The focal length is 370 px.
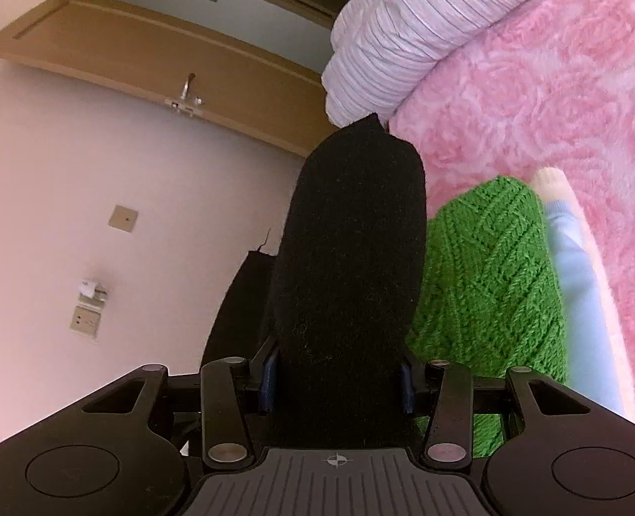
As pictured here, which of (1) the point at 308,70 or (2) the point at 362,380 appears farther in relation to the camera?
(1) the point at 308,70

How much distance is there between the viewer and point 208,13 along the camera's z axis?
94.57 inches

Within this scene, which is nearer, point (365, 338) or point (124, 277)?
point (365, 338)

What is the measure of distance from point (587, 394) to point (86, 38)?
2.087 metres

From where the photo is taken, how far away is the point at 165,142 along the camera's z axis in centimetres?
142.7

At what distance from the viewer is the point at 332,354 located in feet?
0.336

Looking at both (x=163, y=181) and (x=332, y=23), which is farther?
(x=332, y=23)

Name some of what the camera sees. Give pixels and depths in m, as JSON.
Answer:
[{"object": "folded green sweater", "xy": [487, 269], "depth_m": 0.242}, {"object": "pink bedspread", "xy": [611, 120], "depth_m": 0.277}, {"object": "door", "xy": [148, 60], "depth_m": 1.417}]

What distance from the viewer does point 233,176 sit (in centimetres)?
152.3

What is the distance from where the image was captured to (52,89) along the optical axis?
124.0 centimetres

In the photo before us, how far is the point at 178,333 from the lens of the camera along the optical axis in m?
1.147

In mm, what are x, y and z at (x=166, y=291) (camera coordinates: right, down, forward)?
(-514, 113, 1187)

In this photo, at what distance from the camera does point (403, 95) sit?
63.5cm

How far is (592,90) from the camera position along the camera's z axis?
0.302 m

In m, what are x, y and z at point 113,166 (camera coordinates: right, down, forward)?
(-0.804, -0.355, 1.271)

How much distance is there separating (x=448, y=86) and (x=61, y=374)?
124.7 cm

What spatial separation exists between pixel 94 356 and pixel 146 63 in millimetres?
1264

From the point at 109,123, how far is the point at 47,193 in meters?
0.425
